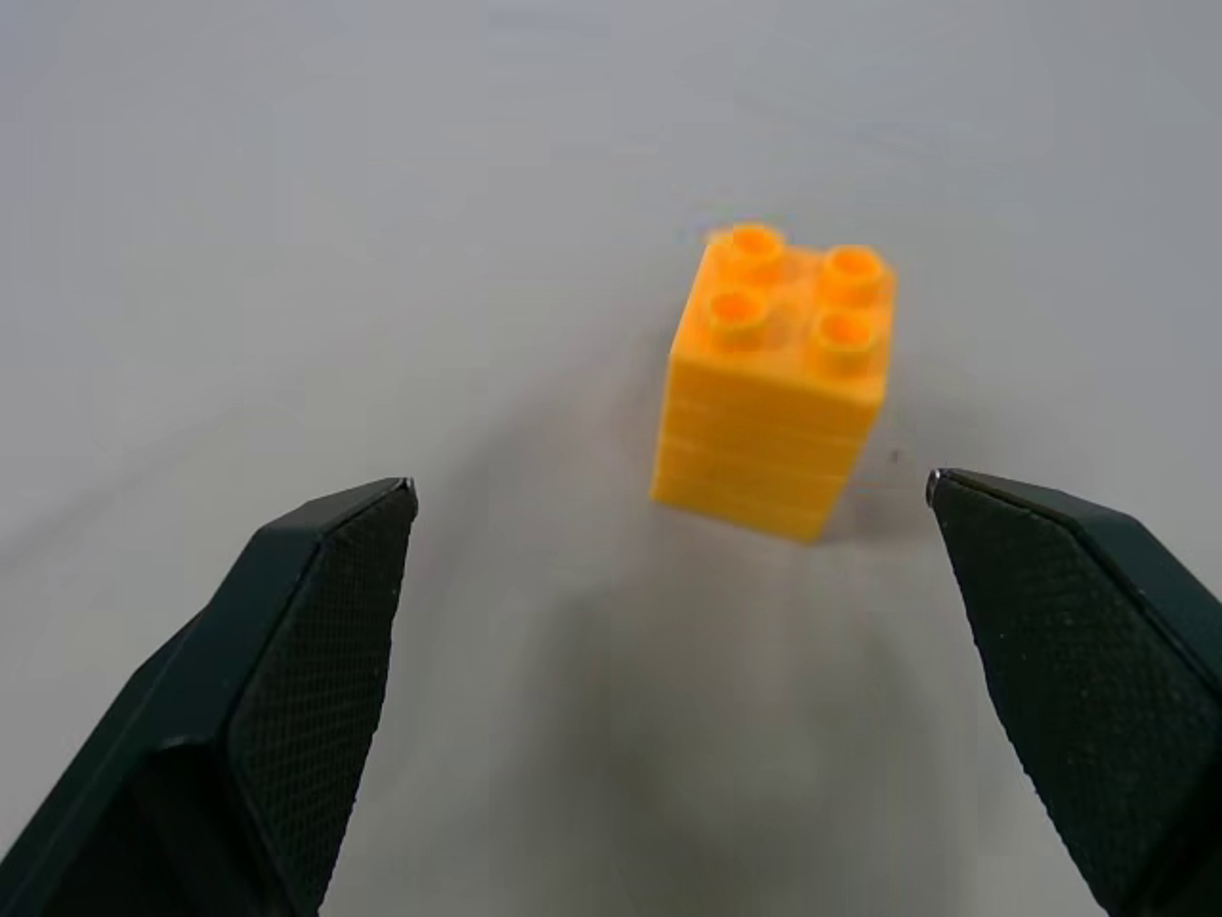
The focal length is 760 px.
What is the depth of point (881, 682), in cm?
12.3
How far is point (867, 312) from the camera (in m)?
0.119
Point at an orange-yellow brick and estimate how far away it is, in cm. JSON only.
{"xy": [778, 377], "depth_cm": 11.4}
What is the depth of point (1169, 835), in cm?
5.9
